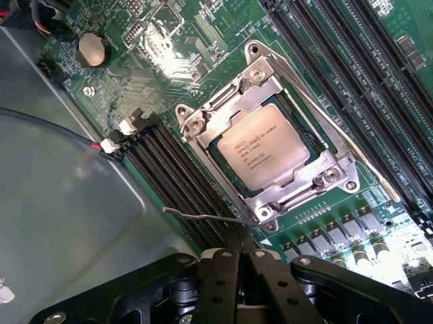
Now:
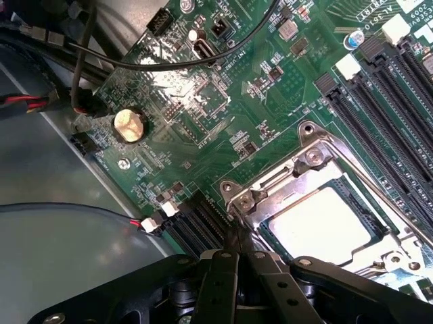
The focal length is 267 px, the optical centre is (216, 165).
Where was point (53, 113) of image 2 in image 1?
[20, 38]
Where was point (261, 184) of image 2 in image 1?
[211, 103]
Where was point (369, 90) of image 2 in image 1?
[308, 8]
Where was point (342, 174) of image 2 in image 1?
[283, 90]
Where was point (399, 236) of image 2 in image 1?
[337, 155]
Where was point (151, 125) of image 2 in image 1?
[114, 50]
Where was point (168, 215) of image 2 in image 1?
[125, 134]
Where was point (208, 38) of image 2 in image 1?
out of view
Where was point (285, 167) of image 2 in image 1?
[232, 84]
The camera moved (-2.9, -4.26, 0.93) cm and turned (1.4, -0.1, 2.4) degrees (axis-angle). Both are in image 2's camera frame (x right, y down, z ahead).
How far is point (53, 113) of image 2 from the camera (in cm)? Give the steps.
In image 1: (20, 38)
Lens distortion: small
Without the rotation = (20, 38) rotated by (-1.4, 0.1, -2.4) degrees = (18, 54)
Shift in y = 54 - 113 = -59 px
Pixels from centre = 54 - 165 = -111 px
Depth = (focal length × move down - pixels from centre × move ahead) / shift = (267 × (-4.26) - (-111) × 0.93) / (-59) = (-1137.42 - (-103.23)) / (-59) = -1034.19 / (-59) = 17.5 cm
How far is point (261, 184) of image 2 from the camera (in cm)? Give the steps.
In image 1: (211, 103)
Lens distortion: small
Without the rotation = (211, 103) rotated by (-1.4, 0.1, -2.4) degrees = (209, 110)
Shift in y = 110 - 184 = -74 px
Pixels from centre = 110 - 165 = -55 px
Depth = (focal length × move down - pixels from centre × move ahead) / shift = (267 × (-4.26) - (-55) × 0.93) / (-74) = (-1137.42 - (-51.15)) / (-74) = -1086.27 / (-74) = 14.7 cm
